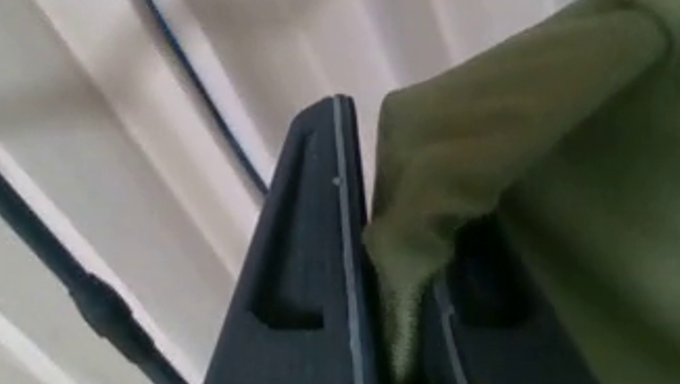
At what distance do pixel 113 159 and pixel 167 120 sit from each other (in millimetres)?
101

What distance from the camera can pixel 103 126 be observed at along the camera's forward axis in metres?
0.78

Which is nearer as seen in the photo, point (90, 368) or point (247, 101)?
point (247, 101)

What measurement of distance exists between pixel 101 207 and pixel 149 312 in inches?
6.92

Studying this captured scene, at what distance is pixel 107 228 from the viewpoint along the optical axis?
82.5cm

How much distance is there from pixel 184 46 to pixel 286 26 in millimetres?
116

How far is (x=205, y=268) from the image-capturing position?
0.96 metres

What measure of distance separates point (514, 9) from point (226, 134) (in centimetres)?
34.5

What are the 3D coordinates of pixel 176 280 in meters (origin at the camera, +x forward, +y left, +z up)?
(0.926, 0.225, -0.120)

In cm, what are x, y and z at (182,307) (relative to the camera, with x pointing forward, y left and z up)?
(94.8, 22.1, -16.1)

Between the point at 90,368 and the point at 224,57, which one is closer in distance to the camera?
the point at 224,57

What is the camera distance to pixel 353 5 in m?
0.68

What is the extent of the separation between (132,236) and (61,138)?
0.17 meters

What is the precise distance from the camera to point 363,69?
2.433ft

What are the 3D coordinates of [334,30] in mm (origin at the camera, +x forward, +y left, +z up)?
(715, 5, 175)

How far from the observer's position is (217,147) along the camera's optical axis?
2.486 feet

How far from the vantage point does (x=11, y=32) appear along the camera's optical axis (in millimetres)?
671

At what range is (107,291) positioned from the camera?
1.766 feet

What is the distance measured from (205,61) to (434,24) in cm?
25.5

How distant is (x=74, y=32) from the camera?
696 mm
